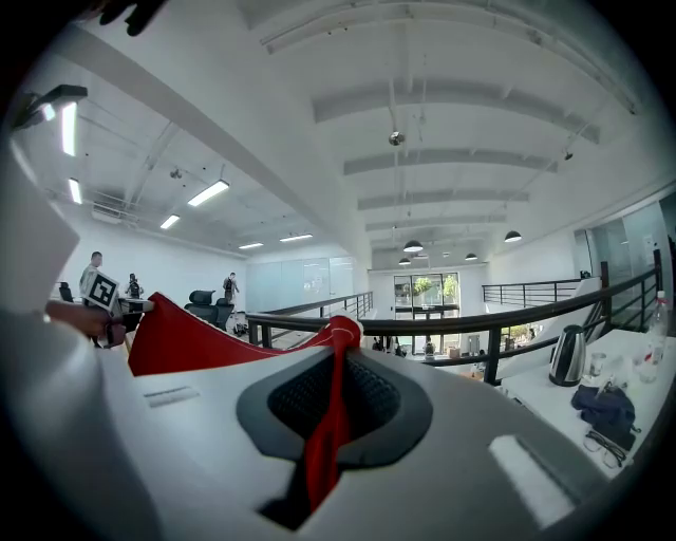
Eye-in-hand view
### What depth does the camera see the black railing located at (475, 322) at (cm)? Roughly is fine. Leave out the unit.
62

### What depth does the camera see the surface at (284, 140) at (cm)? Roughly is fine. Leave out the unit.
132

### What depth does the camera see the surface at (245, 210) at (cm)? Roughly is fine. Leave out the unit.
452

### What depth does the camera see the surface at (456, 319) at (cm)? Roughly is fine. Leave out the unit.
67

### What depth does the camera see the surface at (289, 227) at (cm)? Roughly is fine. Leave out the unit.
579

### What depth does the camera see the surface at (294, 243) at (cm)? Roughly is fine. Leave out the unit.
632

